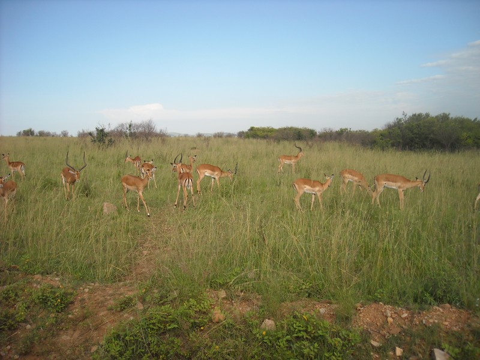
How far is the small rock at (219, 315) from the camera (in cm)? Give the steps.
Edge pixels: (217, 307), (217, 322)
True size: about 15.4 cm
Apparent size = 322 - 307 = 15 px
Focal length: about 480 px
Distance = focal length * true size / apparent size = 480 * 15.4 / 15 = 492.8 cm
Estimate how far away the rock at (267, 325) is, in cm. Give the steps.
Edge pixels: (260, 326), (276, 326)
True size: about 14.3 cm
Apparent size = 276 - 260 = 16 px
Distance = focal length * true size / apparent size = 480 * 14.3 / 16 = 429.0 cm
